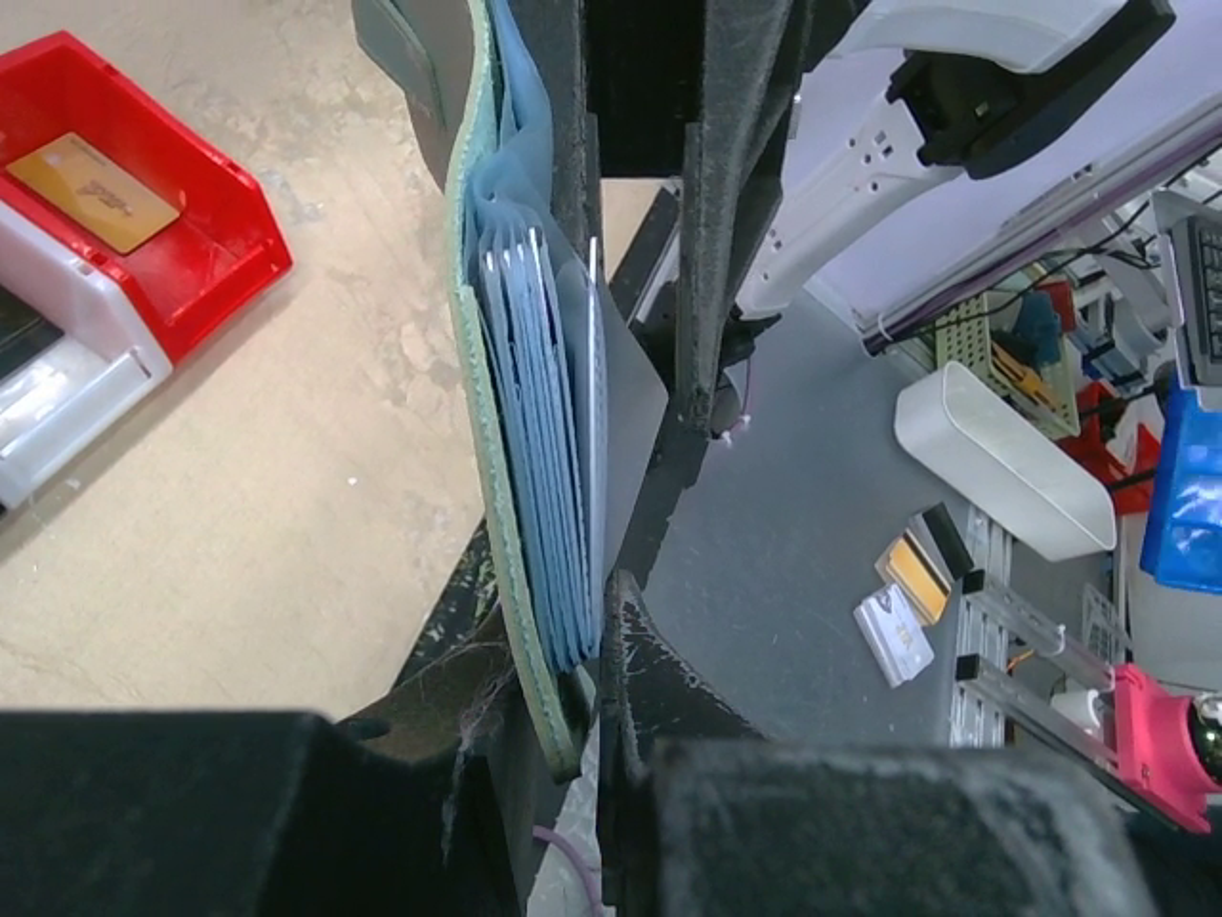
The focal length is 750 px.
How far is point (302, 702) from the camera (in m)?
0.47
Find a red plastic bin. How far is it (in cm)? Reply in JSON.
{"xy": [222, 253], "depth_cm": 54.0}
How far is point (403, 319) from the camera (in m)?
0.61
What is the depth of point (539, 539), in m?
0.09
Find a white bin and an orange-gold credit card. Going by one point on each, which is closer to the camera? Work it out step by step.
White bin: pixel (957, 428), depth ≈ 85.2 cm
Orange-gold credit card: pixel (65, 172), depth ≈ 50.2 cm
Comparison: 50.2 < 85.2
Answer: orange-gold credit card
